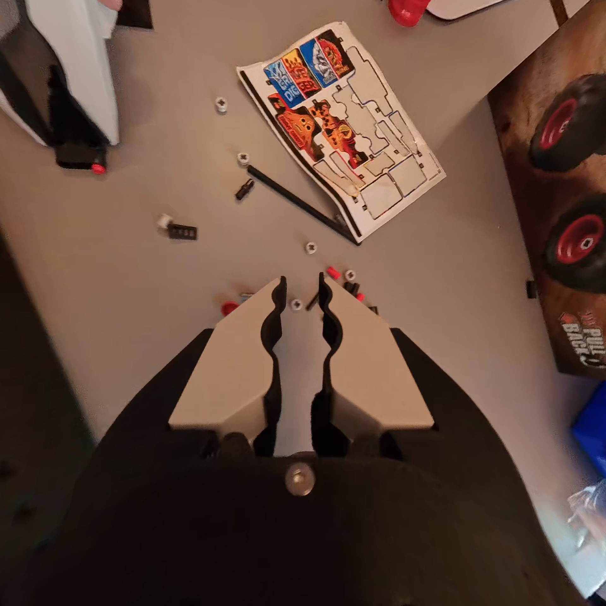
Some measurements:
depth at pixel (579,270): 0.199 m
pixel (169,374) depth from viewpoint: 0.076 m
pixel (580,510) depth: 0.223 m
